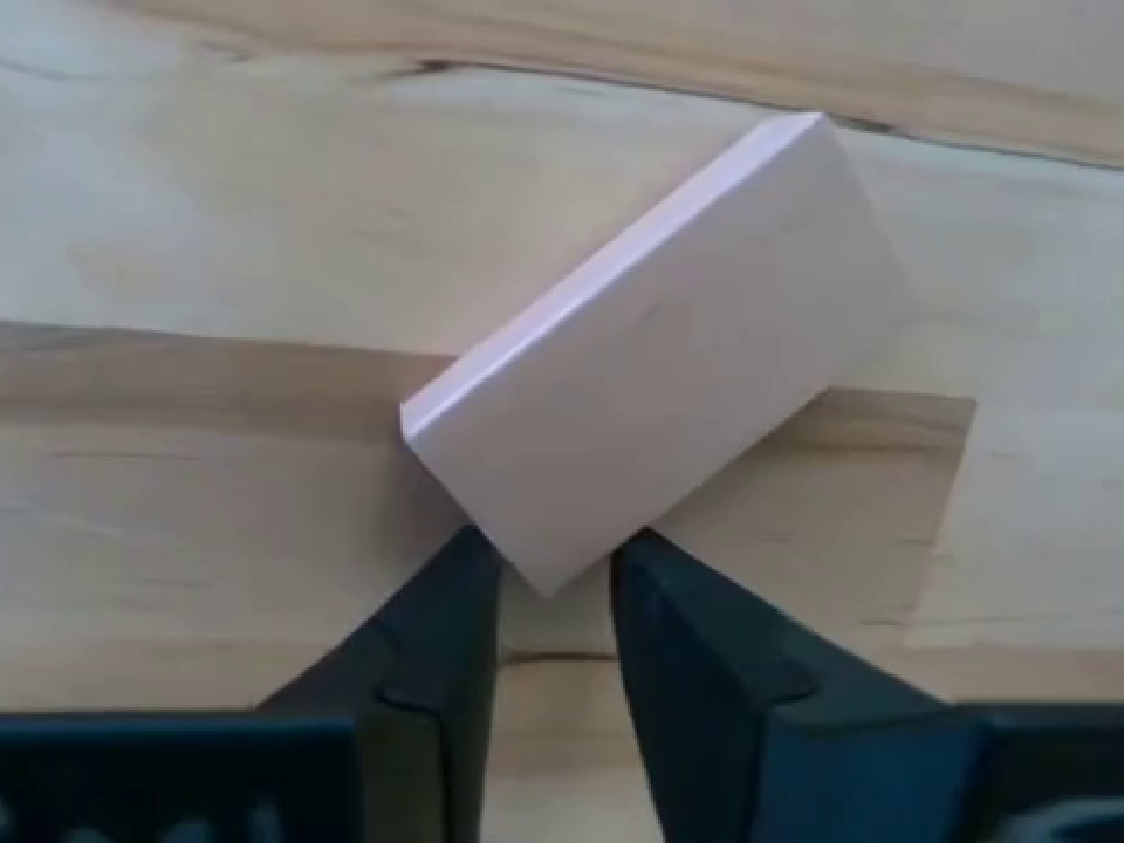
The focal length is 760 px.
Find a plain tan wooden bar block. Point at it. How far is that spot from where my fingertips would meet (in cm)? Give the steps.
Where the fingertips would meet: pixel (567, 552), depth ≈ 10.9 cm
Plain tan wooden bar block: pixel (708, 319), depth ≈ 9.4 cm
Forward = object depth − fingertip depth = 9.4 − 10.9 = -1.5 cm
Right of the fingertips ≈ 1.6 cm
Down from the fingertips ≈ -3.1 cm
Distance = √(forward² + right² + down²) = √((-1.5)² + 1.6² + (-3.1)²) = 3.8 cm
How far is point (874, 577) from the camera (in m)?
0.13
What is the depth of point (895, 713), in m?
0.06
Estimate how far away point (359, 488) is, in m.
0.11
